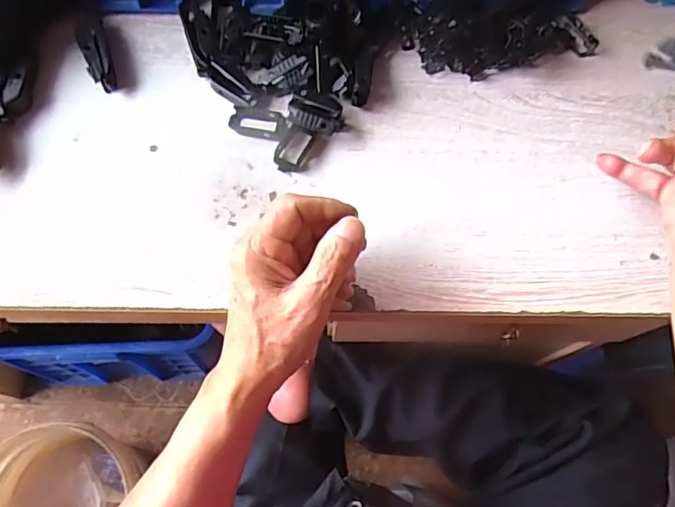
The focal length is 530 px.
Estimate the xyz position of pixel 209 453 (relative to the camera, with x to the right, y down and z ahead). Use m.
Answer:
(-0.077, 0.121, 0.313)

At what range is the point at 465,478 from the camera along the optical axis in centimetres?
52.4

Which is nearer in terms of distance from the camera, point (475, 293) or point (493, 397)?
point (475, 293)

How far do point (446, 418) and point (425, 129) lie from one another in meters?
0.290

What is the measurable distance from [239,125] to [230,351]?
203 millimetres

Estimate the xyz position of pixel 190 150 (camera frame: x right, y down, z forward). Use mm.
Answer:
(-122, -85, 428)

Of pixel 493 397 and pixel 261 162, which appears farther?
pixel 493 397

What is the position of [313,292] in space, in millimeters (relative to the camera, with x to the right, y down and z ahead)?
(-14, 23, 307)

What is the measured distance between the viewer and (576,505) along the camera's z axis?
1.671 feet

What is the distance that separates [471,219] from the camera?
425 mm

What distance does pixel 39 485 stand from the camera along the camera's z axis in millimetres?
917

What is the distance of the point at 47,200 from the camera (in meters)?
0.403

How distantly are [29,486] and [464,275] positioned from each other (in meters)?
0.906

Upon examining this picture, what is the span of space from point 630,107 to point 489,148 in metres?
0.139

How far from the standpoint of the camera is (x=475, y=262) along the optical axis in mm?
411

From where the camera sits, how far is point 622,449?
520 mm

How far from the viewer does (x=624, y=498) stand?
0.503 metres

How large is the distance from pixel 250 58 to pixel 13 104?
0.199 metres

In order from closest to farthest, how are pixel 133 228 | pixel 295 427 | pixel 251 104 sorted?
pixel 133 228
pixel 251 104
pixel 295 427

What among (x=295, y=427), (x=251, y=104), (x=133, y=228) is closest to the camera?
(x=133, y=228)

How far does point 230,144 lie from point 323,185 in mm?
84

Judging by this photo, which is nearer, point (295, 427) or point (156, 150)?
point (156, 150)

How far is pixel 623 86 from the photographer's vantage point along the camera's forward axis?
490 millimetres
